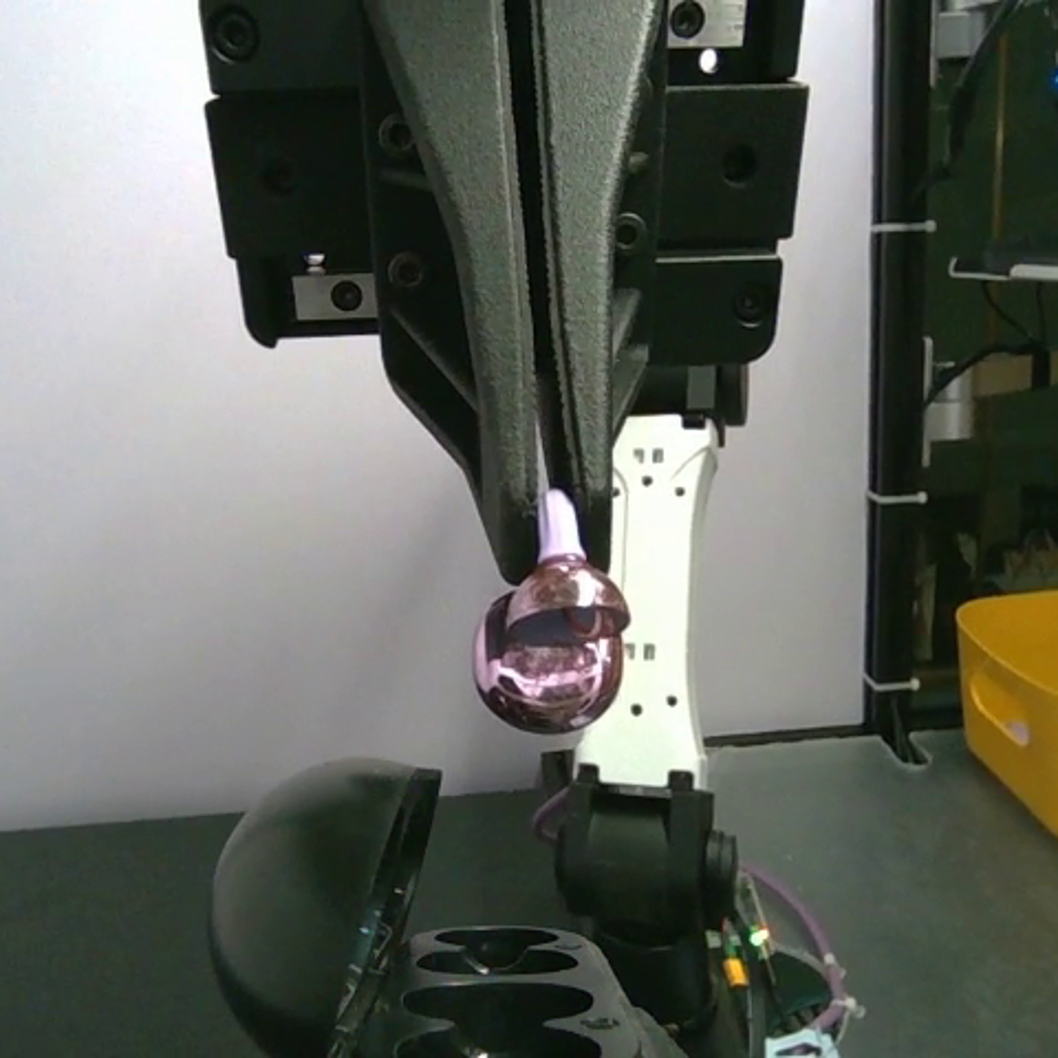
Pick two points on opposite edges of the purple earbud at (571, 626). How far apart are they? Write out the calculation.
Actual span ≈ 1.5 cm
Edges: (507, 593), (623, 653)
Apparent span = √((623 − 507)² + (653 − 593)²) = 131 px
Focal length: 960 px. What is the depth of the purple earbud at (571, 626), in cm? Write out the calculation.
Depth = focal length × actual span / apparent span = 960 × 1.5 / 131 = 11.0 cm
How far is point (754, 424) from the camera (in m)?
0.771
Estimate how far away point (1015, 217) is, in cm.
71.5
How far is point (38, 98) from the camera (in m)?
0.700
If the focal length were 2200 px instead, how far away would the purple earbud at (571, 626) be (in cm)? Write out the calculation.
Depth = focal length × actual span / apparent span = 2200 × 1.5 / 131 = 25.2 cm
